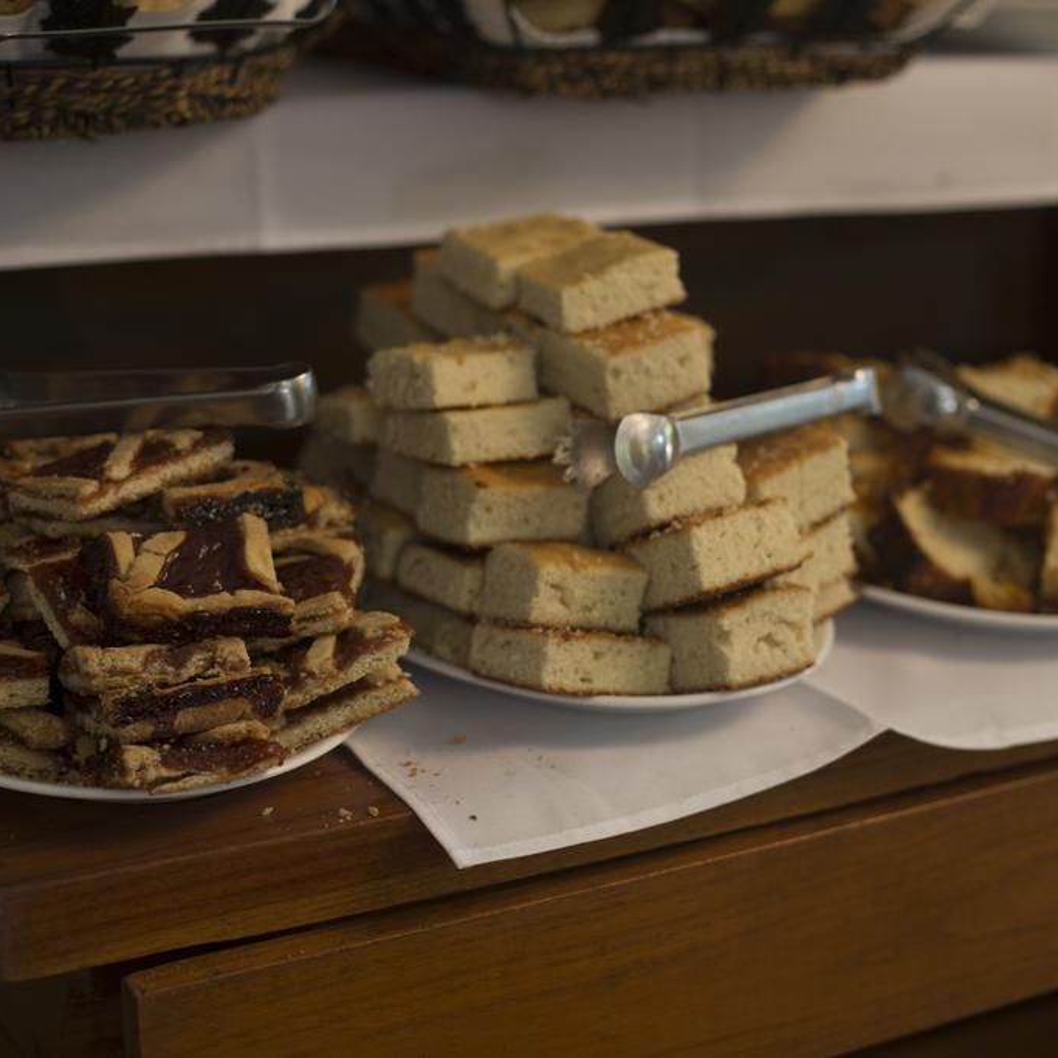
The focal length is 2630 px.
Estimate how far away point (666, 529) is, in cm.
134.0
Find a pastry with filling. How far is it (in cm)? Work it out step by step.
Pixel: (109, 470)
Endpoints: (8, 490), (233, 446)
Span in the image = √((233 − 8)² + (490 − 446)²) = 229 px
Physical span ≈ 11.2 cm
Depth = focal length × physical span / span in the image = 2630 × 11.2 / 229 = 128.6 cm
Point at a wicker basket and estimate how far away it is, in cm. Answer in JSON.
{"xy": [27, 96], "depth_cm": 128.9}
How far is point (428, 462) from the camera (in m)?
1.377
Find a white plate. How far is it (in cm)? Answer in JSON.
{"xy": [130, 796], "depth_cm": 119.1}
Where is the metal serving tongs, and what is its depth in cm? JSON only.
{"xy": [106, 401], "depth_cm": 132.2}
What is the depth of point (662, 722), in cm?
135.6
